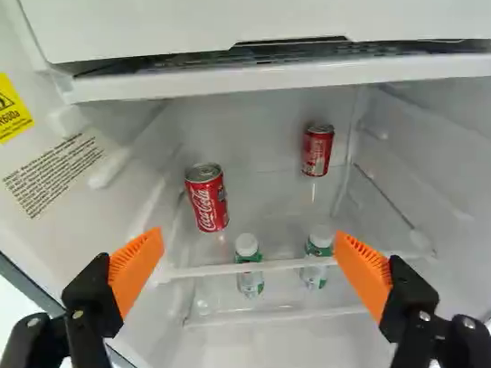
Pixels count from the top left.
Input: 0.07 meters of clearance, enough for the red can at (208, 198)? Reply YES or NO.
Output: YES.
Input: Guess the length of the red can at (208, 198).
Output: About 0.110 meters.
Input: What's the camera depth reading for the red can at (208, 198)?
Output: About 0.311 meters.
